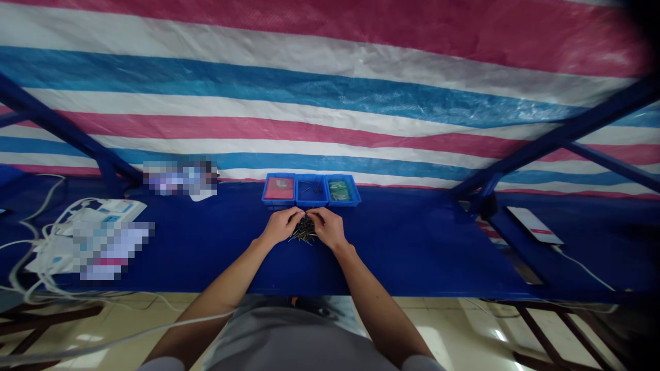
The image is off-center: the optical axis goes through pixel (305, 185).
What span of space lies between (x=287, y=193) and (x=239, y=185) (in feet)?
0.67

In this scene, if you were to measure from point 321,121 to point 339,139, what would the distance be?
0.08 m

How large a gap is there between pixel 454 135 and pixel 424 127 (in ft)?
0.40

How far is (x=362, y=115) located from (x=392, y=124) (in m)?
0.08

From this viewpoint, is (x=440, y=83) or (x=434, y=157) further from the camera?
(x=434, y=157)

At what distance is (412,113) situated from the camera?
1.183 feet

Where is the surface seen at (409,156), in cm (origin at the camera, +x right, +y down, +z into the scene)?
(31.9, -11.8, 49.6)

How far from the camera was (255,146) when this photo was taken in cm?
47.5

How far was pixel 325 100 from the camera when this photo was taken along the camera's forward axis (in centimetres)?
35.2

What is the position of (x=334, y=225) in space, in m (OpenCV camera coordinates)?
(0.065, 0.121, 0.365)

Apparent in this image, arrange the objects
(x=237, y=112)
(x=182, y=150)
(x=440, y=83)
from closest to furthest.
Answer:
(x=440, y=83), (x=237, y=112), (x=182, y=150)

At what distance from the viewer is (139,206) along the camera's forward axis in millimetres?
463

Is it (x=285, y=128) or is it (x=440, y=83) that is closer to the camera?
(x=440, y=83)

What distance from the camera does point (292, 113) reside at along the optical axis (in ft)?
1.28

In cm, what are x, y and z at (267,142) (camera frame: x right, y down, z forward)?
(-11.0, -16.3, 46.8)

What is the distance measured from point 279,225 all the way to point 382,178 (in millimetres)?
414

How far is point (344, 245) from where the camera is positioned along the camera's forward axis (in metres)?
0.37

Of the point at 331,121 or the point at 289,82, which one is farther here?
the point at 331,121

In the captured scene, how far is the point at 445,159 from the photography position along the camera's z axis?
0.49m

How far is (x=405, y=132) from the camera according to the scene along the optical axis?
0.39 m

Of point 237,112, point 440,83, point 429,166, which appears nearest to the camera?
point 440,83

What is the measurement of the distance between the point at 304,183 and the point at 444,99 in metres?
0.44

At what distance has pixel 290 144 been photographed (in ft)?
1.56
